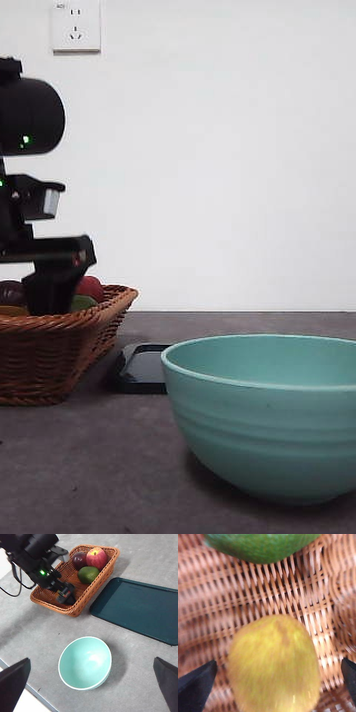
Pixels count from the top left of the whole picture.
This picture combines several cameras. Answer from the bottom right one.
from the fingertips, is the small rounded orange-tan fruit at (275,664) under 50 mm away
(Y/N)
Y
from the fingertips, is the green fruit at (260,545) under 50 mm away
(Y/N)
N
